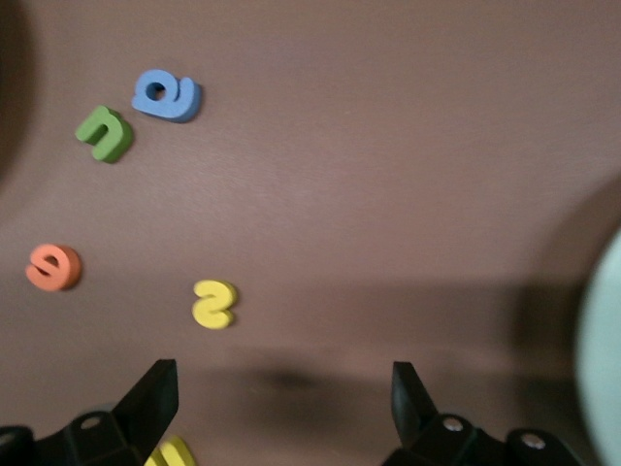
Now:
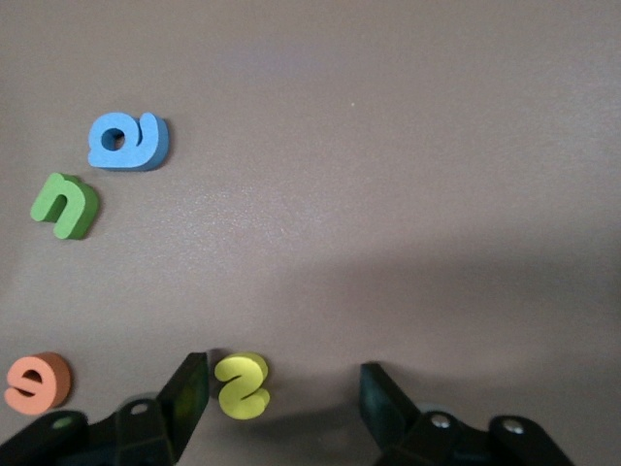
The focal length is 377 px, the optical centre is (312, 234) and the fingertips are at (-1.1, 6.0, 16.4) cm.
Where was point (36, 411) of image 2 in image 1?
[50, 287]
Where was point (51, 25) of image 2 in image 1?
out of view
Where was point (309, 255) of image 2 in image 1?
[286, 219]
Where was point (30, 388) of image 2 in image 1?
[48, 270]
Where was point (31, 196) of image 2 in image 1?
[77, 119]
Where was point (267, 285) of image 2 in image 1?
[249, 234]
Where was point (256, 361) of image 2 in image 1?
[228, 288]
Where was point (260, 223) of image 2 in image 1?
[255, 186]
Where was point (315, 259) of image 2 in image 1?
[291, 223]
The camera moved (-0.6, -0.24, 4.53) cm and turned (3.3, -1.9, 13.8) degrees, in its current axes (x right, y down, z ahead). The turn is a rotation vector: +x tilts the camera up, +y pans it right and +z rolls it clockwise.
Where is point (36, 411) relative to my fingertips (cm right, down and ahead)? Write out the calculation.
Match in image 1: (50, 287)
Lens distortion: small
Without the rotation = (50, 287) rotated by (-3.3, 1.9, -13.8) degrees = (87, 367)
Disparity in x = 87 - 36 = 51 px
Pixels from centre = 87 - 312 = -225 px
Depth = (focal length * move right - pixels from centre * move ahead) / disparity = (377 * (-0.6) - (-225) * 4.53) / 51 = (-226.2 - (-1019.25)) / 51 = 793.05 / 51 = 15.5 cm
Right of the camera ≈ -11.5 cm
Down from the camera ≈ 7.4 cm
From the fingertips = (right, down, depth) - fingertips = (-11.5, 7.4, 15.5) - (-1.1, 6.0, 16.4) = (-10.4, 1.4, -0.9) cm
Between the fingers? no
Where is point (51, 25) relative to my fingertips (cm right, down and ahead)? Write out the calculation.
Match in image 1: out of view, so can't triangulate
Depth ≈ 17.6 cm
Right of the camera ≈ -12.3 cm
Down from the camera ≈ -9.9 cm
From the fingertips = (right, down, depth) - fingertips = (-12.3, -9.9, 17.6) - (-1.1, 6.0, 16.4) = (-11.2, -15.9, 1.2) cm
Between the fingers? no
